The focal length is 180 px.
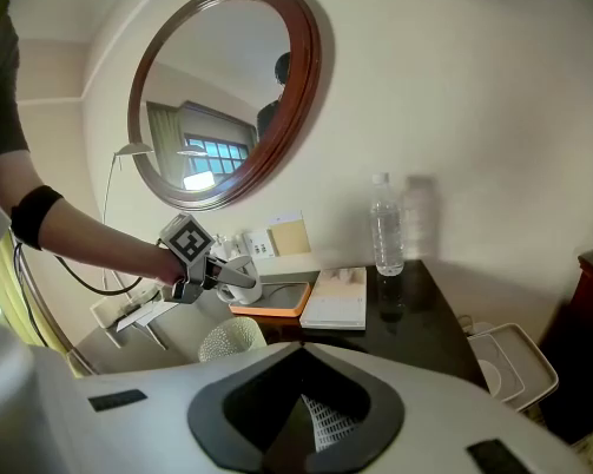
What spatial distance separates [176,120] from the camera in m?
0.490

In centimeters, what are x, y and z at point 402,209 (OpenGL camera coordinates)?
(25.0, 6.9, -38.0)

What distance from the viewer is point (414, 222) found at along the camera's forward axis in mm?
379

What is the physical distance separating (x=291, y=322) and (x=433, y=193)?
0.424 meters

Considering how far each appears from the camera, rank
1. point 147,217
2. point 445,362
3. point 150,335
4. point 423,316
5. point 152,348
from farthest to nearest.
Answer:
point 147,217 → point 150,335 → point 152,348 → point 423,316 → point 445,362

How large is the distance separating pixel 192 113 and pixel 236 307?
1.925 feet

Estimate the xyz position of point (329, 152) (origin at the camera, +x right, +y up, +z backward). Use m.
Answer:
(0.075, 0.199, -0.394)

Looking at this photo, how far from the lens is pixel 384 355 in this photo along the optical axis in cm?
19.6

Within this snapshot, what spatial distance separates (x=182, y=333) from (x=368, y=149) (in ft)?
2.011

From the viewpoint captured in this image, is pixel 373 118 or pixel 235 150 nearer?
pixel 373 118

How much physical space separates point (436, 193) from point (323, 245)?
312 millimetres

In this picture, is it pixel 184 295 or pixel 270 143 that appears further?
pixel 270 143

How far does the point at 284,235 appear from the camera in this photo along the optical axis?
49.8 cm

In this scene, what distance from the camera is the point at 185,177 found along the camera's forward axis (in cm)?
53.9

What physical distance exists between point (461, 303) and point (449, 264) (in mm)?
153

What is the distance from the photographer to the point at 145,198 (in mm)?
664

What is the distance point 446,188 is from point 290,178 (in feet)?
1.242

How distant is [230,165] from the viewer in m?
0.470

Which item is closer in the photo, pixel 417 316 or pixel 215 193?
pixel 417 316

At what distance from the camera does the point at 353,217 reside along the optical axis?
1.395 ft

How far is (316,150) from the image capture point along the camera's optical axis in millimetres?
401

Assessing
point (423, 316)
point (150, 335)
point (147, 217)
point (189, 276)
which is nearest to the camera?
point (423, 316)

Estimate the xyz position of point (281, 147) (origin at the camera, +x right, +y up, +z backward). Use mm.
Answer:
(-37, 211, -400)
